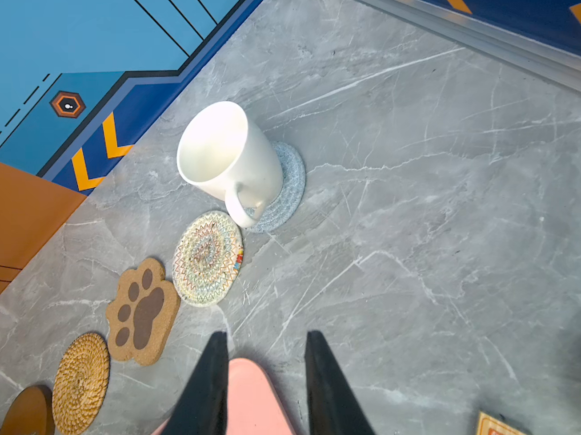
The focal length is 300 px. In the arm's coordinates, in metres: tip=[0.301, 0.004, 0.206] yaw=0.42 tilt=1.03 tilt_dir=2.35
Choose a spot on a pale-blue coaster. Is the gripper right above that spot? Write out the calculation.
Pale-blue coaster: at (282, 207)
Spot straight below the gripper: (386, 338)
Error right in the image ≈ -0.090 m
Error up in the image ≈ 0.123 m
Image right, in the arm's axes = (cos(yaw), sin(yaw)) = (cos(0.42), sin(0.42)) = (0.913, 0.408)
Image up, in the arm's axes = (-sin(yaw), cos(yaw)) = (-0.408, 0.913)
Move = error right × image right + error up × image up = -0.090 × (0.913, 0.408) + 0.123 × (-0.408, 0.913) = (-0.132, 0.076) m
Goal = tip + move = (0.301, 0.004) + (-0.132, 0.076) = (0.169, 0.080) m
Length of the move = √((-0.132)² + 0.076²) = 0.152 m
Lined up (within 0.02 m)? 0.152 ≥ 0.02, so no
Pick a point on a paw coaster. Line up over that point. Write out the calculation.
Paw coaster: at (143, 308)
Spot straight below the gripper: (386, 338)
Error right in the image ≈ -0.287 m
Error up in the image ≈ 0.031 m
Image right, in the arm's axes = (cos(yaw), sin(yaw)) = (cos(0.42), sin(0.42)) = (0.913, 0.408)
Image up, in the arm's axes = (-sin(yaw), cos(yaw)) = (-0.408, 0.913)
Move = error right × image right + error up × image up = -0.287 × (0.913, 0.408) + 0.031 × (-0.408, 0.913) = (-0.275, -0.089) m
Goal = tip + move = (0.301, 0.004) + (-0.275, -0.089) = (0.026, -0.085) m
Length of the move = √((-0.275)² + (-0.089)²) = 0.289 m
Lined up already (within 0.02 m)? 0.289 ≥ 0.02, so no
